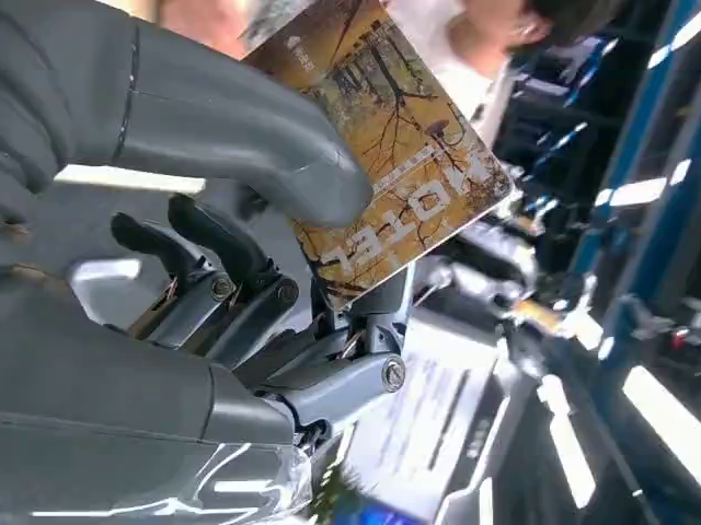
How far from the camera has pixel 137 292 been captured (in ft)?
5.717

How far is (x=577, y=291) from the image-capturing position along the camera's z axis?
2.029 m

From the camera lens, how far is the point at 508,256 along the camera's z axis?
200.0cm

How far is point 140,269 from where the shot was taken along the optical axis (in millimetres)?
1752

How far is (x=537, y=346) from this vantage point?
14.723 feet
